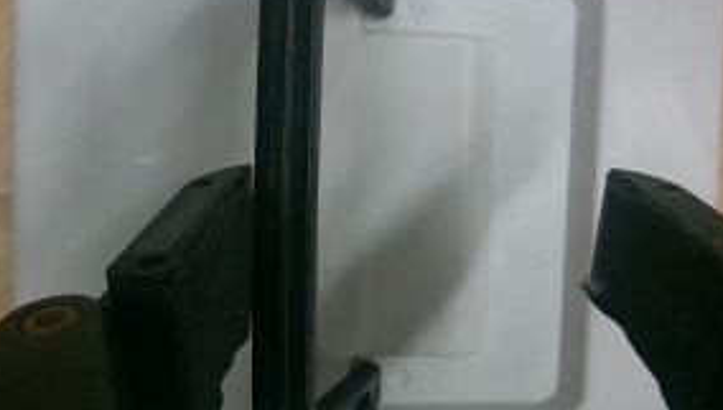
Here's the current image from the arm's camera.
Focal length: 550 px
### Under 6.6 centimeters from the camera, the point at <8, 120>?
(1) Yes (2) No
(2)

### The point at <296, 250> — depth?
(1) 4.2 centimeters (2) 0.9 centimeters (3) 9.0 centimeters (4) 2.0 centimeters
(3)

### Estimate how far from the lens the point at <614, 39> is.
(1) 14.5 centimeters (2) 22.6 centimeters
(1)

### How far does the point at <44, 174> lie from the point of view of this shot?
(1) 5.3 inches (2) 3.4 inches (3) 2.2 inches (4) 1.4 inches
(1)

